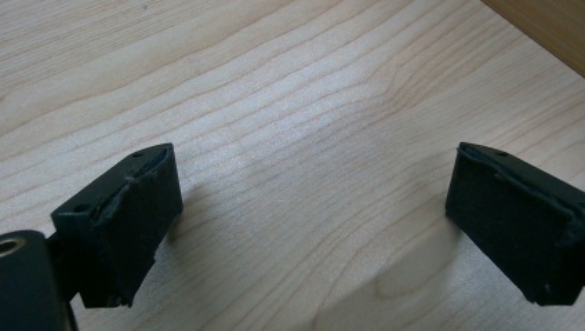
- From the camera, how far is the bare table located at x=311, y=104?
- approx. 0.113 m
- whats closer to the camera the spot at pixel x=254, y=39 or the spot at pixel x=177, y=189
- the spot at pixel x=177, y=189
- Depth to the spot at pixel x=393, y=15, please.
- approx. 0.131 m
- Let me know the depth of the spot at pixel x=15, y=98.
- approx. 0.113 m
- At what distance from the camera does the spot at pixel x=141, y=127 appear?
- approx. 0.109 m
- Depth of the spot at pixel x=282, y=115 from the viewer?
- approx. 0.111 m
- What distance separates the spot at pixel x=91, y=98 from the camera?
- approx. 0.113 m
